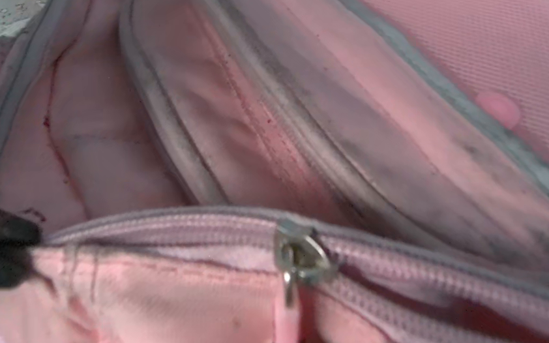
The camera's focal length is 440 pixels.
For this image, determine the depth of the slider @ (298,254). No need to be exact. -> 0.09 meters
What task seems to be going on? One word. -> Unzipping
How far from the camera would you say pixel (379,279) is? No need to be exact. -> 0.09 meters
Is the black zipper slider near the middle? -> The zipper slider near the middle is silvery metal, not black.
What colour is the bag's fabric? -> Pink
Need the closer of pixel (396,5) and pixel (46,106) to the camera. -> pixel (46,106)
